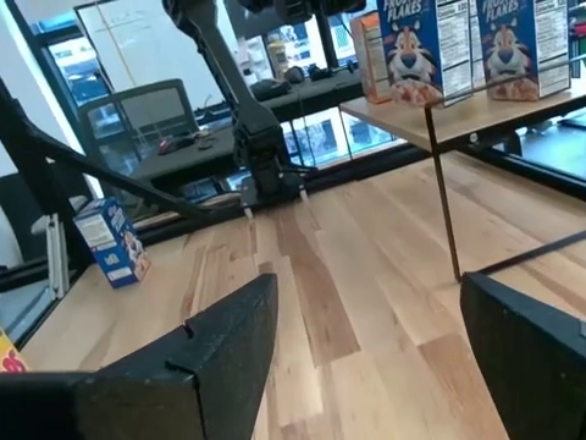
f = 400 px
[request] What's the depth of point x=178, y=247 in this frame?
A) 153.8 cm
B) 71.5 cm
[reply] B)
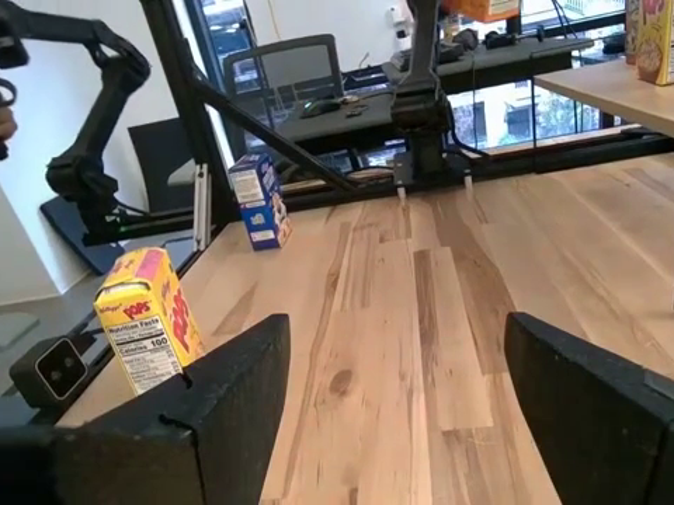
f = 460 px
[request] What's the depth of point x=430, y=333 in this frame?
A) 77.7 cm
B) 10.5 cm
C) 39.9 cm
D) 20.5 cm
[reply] C)
